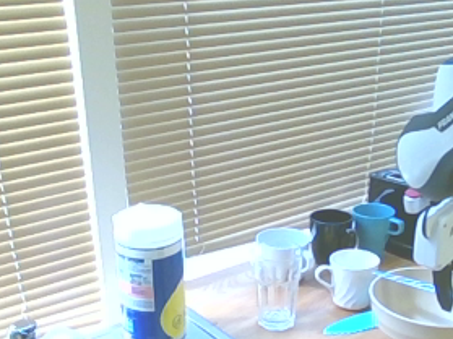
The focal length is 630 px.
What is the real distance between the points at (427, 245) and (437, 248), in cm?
1.2
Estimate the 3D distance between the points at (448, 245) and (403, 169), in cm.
16.9
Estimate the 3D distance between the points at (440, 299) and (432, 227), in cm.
14.4
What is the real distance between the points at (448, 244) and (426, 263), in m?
0.038
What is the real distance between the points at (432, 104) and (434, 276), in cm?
23.6
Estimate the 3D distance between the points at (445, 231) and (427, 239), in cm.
2.4
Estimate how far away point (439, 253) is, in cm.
80.5
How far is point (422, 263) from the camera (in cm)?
82.0
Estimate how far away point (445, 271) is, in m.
0.847
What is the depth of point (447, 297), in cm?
87.6
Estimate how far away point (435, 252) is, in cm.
80.1
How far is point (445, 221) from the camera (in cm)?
79.4
